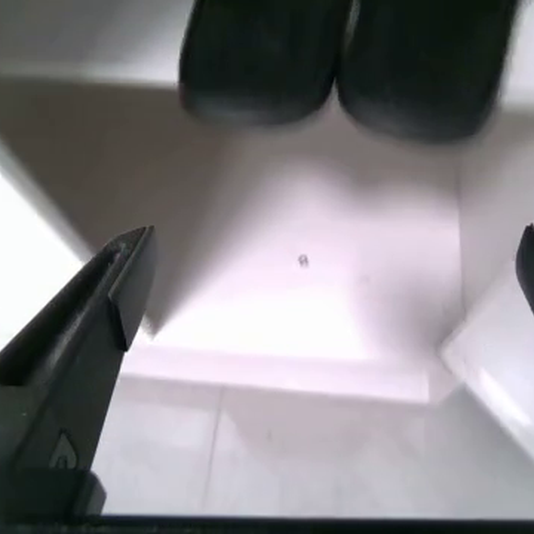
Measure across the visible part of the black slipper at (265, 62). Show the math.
Physical size ≈ 6.2 cm
Edges: (180, 62), (335, 62)
Size in the image = 335 - 180 = 155 px
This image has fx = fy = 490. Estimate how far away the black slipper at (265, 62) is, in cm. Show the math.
Depth = focal length · physical size / size in the image = 490 · 6.2 / 155 = 19.6 cm
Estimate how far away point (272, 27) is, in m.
0.196
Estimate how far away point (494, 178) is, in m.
0.319
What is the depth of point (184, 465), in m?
0.451
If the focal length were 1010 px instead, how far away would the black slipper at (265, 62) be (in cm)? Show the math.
Depth = focal length · physical size / size in the image = 1010 · 6.2 / 155 = 40.4 cm
